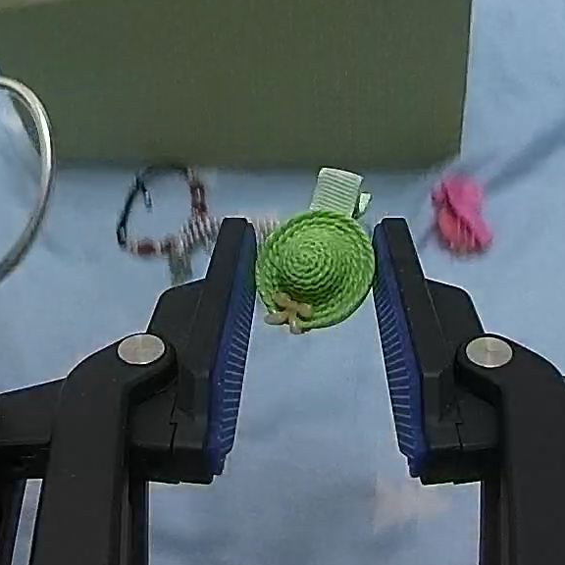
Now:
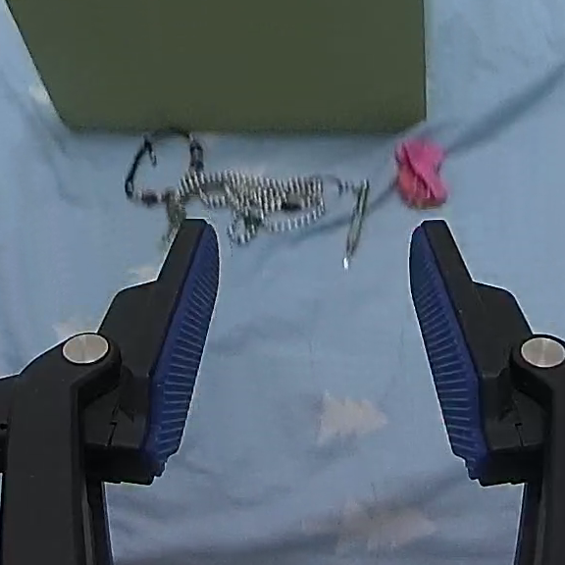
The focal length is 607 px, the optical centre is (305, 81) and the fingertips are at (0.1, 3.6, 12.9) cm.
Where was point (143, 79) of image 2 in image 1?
[135, 108]
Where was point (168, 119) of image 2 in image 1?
[161, 152]
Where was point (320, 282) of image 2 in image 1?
[361, 350]
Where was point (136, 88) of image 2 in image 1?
[125, 116]
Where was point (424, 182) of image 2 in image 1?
[467, 226]
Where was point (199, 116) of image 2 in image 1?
[198, 148]
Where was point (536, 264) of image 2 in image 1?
out of view
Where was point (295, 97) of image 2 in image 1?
[314, 129]
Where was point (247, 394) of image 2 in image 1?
[285, 483]
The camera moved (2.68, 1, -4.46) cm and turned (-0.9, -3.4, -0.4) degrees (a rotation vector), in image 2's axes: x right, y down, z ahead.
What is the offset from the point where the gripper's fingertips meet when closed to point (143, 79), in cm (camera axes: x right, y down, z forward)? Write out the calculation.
Same point in image 1: (135, 108)
Lens distortion: small
Corrected for the turn = (135, 108) rotated by (0.9, 3.4, 0.4) degrees = (173, 97)
Shift in x = 173 - 143 = 30 px
Pixels from centre = 173 - 305 = -132 px
Depth = (focal length × move right - pixels from centre × move ahead) / shift = (607 × 2.68 - (-132) × (-4.46)) / 30 = (1626.76 - 588.72) / 30 = 1038.04 / 30 = 34.6 cm
Right of the camera ≈ -9.5 cm
Down from the camera ≈ -0.1 cm
From the fingertips = (right, down, depth) - fingertips = (-9.5, -0.1, 34.6) - (0.1, 3.6, 12.9) = (-9.6, -3.7, 21.7) cm
If I closed now, would that point be between the fingertips? no
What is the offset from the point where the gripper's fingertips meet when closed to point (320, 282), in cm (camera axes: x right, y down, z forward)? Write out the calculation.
Same point in image 1: (361, 350)
Lens distortion: large, but it mostly cancels out here
Corrected for the turn = (361, 350) rotated by (0.9, 3.4, 0.4) degrees = (395, 341)
Shift in x = 395 - 320 = 75 px
Pixels from centre = 395 - 305 = 90 px
Depth = (focal length × move right - pixels from centre × move ahead) / shift = (607 × 2.68 - 90 × (-4.46)) / 75 = (1626.76 - (-401.4)) / 75 = 2028.16 / 75 = 27.0 cm
Right of the camera ≈ 0.7 cm
Down from the camera ≈ 9.4 cm
From the fingertips = (right, down, depth) - fingertips = (0.7, 9.4, 27.0) - (0.1, 3.6, 12.9) = (0.6, 5.8, 14.1) cm
If I closed now, would that point be between the fingertips? no
